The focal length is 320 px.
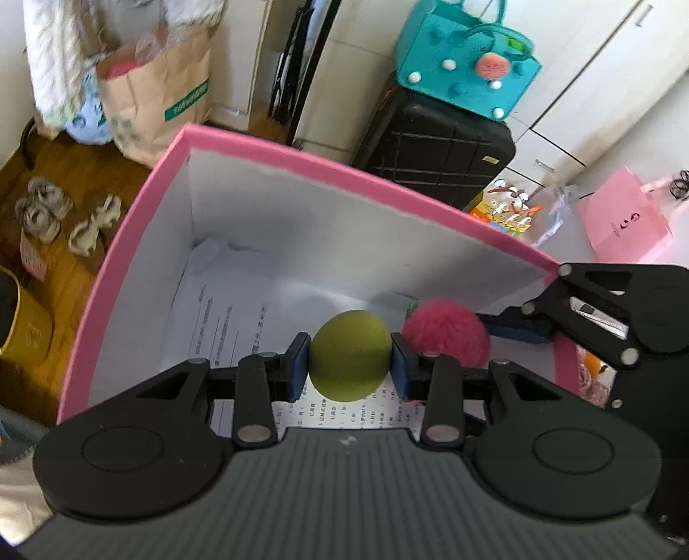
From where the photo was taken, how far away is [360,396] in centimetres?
13.2

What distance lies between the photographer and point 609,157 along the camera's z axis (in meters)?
0.822

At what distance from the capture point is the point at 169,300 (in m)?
0.152

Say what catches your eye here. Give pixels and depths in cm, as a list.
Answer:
- green ball (351, 356): 12.5 cm
- pink box (276, 153): 11.8 cm

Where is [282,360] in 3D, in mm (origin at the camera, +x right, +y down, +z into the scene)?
(-23, 34, 111)

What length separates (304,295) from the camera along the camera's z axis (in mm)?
206

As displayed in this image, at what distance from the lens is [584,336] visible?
109mm

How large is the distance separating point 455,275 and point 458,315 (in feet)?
0.089

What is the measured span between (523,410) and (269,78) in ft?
3.969

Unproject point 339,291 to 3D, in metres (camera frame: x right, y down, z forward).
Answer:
(-0.005, 0.017, 0.213)

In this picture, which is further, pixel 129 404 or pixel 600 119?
pixel 600 119

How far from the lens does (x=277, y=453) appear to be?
0.051 metres

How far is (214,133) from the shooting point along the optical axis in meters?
0.110

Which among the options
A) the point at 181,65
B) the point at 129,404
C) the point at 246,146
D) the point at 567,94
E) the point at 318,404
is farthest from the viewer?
the point at 567,94

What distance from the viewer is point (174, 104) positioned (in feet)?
2.162

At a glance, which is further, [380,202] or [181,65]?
[181,65]

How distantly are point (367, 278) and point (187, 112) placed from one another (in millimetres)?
806

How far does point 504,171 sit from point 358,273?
1084 mm
